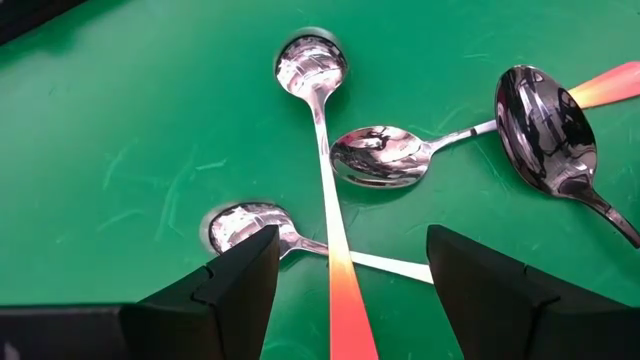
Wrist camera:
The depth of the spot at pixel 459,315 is 0.09 m.
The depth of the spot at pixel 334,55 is 0.18 m.
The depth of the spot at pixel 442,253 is 0.09 m.
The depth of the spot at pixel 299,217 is 0.16 m.
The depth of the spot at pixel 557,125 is 0.14 m.
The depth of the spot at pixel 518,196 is 0.15 m.
